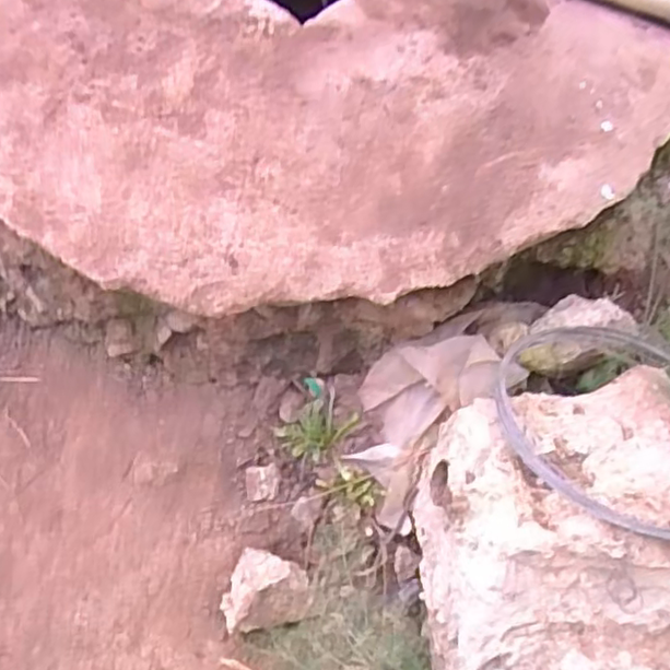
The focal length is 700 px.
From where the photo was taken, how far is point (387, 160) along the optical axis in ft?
2.804

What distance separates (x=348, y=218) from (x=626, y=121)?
43.6 cm

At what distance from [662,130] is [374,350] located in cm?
49.6

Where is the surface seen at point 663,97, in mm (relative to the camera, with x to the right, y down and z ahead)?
(469, -338, 994)

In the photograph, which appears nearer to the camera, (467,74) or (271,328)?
(271,328)

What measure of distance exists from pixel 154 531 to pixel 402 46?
74.7cm

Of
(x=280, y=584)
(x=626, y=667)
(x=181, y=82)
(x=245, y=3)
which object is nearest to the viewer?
(x=626, y=667)

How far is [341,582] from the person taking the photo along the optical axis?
860 mm

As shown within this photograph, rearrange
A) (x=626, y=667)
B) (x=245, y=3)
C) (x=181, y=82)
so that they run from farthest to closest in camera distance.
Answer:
(x=245, y=3), (x=181, y=82), (x=626, y=667)

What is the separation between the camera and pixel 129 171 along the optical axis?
82.9 centimetres

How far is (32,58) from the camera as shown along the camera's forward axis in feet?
3.161

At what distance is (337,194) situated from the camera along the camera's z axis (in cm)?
82.1

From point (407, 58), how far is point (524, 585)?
696 millimetres

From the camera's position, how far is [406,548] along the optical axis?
869 millimetres

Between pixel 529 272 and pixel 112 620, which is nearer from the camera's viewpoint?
pixel 112 620

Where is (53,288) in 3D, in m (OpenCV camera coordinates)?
(-0.371, -0.062, 0.922)

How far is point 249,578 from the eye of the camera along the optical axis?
0.825 m

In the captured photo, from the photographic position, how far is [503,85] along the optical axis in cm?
95.2

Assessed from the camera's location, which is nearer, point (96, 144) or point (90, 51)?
point (96, 144)

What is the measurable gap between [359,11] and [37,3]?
1.563ft

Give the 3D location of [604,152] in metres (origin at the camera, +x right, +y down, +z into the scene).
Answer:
(0.351, -0.237, 0.905)

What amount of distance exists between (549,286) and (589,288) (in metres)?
0.063

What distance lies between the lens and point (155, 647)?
2.856ft
